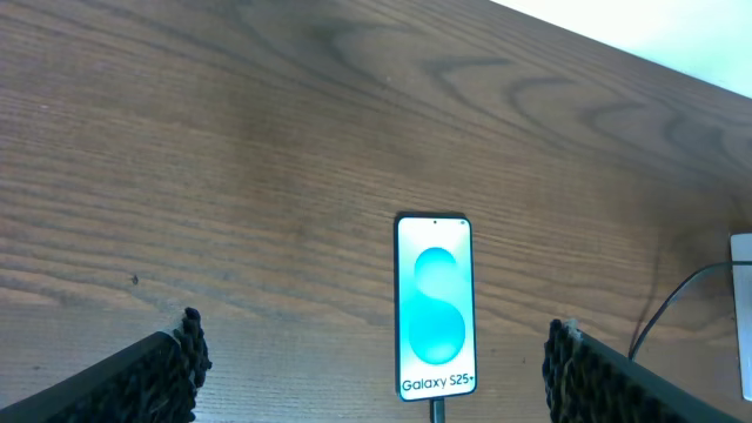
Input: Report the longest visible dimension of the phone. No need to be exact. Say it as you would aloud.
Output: One hundred fifty-eight millimetres.
